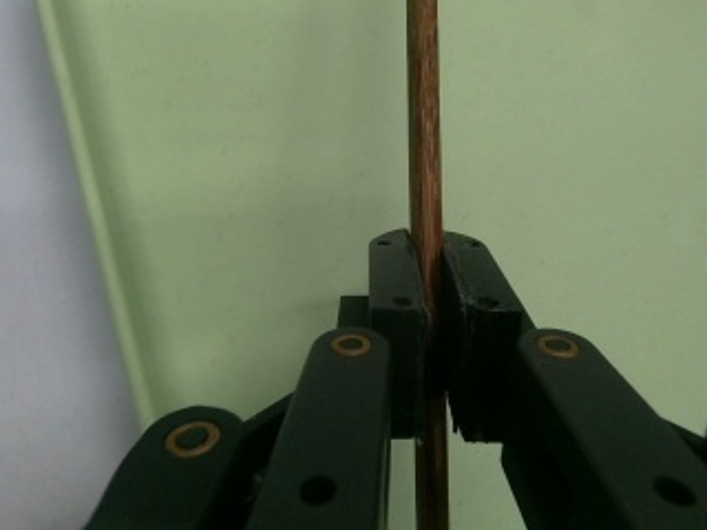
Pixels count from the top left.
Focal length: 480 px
(1) Between pixel (507, 292) and the chopstick at pixel (423, 133), how far is it (centimeters)? Reply in plain English.
Solution: A straight line from the chopstick at pixel (423, 133) to pixel (507, 292) would be 3.8 centimetres long.
(2) Checking: how far is the chopstick at pixel (423, 133) from my camera right now (centimeters)? Reply in plain English.
Solution: Along the camera's viewing axis, the chopstick at pixel (423, 133) is 9.8 centimetres out.
(3) Give me the range from the camera to pixel (277, 25). Use centimeters. Reply in plain English.
Solution: Looking through the camera, pixel (277, 25) is about 12.4 centimetres away.
(4) Does pixel (522, 166) or pixel (553, 440) sit farther from the camera? Reply in plain English.
Solution: Between pixel (553, 440) and pixel (522, 166), the one that lies farther from the camera is pixel (522, 166).
(5) Say which is nearer to the lens: pixel (507, 292) or pixel (456, 93). Reply in plain English.
Solution: In the depth comparison of pixel (507, 292) and pixel (456, 93), the closer one is pixel (507, 292).
